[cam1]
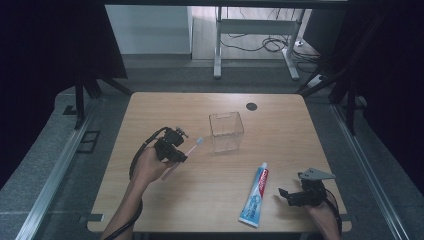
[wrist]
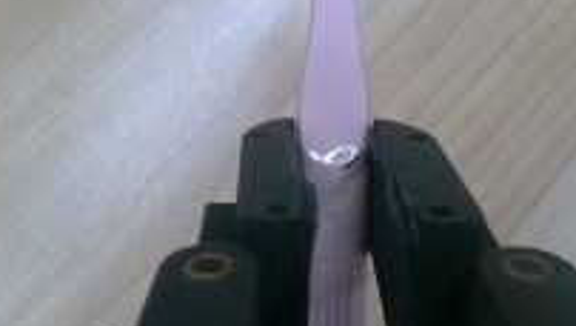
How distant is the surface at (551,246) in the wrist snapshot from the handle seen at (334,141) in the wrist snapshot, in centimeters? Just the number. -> 11.3
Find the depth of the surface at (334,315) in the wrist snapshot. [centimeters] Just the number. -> 10.2
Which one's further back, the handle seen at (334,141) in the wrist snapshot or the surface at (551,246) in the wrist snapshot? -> surface at (551,246) in the wrist snapshot
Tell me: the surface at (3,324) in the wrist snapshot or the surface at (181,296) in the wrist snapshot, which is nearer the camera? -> surface at (181,296) in the wrist snapshot
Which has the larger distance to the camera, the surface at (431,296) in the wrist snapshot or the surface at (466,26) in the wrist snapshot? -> surface at (466,26) in the wrist snapshot
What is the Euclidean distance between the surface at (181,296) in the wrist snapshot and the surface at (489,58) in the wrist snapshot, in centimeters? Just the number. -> 14.8
